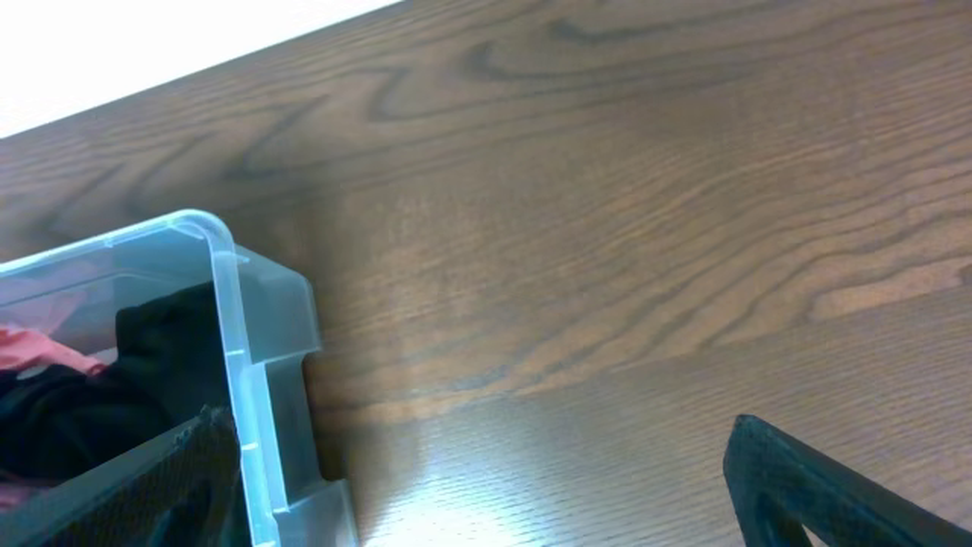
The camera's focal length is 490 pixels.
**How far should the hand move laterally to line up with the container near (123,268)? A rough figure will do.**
Left: 23 centimetres.

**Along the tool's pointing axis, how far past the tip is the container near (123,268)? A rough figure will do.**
22 centimetres.

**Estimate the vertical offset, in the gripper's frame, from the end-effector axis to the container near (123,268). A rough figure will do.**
Down: 6 centimetres.

